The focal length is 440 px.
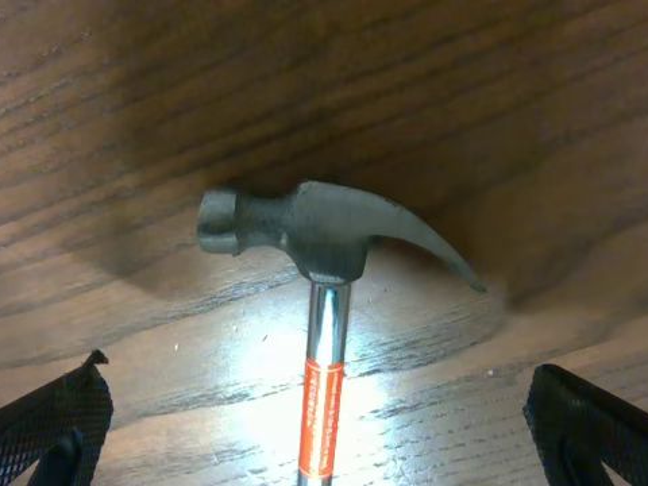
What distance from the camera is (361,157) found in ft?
0.345

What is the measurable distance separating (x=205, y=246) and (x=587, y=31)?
0.321ft

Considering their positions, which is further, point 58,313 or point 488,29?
point 58,313

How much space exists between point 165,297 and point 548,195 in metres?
0.101

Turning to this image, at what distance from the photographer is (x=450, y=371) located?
118mm

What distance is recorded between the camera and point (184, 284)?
0.380 ft

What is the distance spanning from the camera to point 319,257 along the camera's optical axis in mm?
100

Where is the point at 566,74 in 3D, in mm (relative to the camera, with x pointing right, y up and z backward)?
(54, 38, -99)

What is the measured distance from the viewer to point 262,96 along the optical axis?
10.3cm

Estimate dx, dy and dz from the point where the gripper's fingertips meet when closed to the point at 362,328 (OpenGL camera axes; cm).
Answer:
(1.2, 1.2, -2.1)

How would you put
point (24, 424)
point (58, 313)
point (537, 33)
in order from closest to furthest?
point (24, 424), point (537, 33), point (58, 313)

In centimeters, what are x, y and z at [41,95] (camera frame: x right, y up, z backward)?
(-7.0, 3.6, -10.5)

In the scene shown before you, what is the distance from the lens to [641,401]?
0.118m

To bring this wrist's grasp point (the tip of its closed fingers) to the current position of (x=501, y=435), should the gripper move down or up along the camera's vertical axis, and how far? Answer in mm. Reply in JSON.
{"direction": "down", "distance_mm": 19}

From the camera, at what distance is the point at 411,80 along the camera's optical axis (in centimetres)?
10.0

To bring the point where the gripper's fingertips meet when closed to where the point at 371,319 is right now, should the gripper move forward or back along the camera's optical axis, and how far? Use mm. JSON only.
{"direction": "forward", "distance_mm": 21}

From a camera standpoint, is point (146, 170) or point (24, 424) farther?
point (146, 170)

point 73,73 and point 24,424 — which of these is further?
point 73,73

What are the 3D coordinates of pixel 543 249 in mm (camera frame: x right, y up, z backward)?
(54, -1, -109)

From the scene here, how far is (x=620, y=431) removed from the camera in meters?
0.068

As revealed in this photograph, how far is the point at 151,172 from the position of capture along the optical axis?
109mm

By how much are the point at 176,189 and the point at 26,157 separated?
4.0cm

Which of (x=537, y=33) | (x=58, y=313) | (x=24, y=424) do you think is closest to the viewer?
(x=24, y=424)

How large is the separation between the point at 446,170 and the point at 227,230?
0.053 meters

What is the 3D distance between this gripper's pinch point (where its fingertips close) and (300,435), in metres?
0.037

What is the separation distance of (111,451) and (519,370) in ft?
0.396

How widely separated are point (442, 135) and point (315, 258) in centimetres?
4.1
